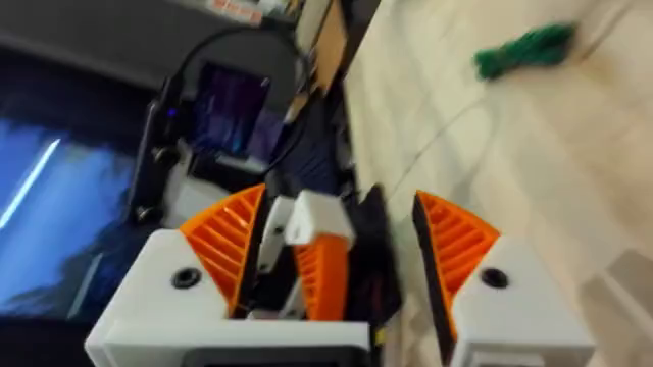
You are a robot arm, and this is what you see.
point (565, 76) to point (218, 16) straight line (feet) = 10.9
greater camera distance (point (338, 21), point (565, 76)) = point (338, 21)
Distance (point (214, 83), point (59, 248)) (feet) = 6.9
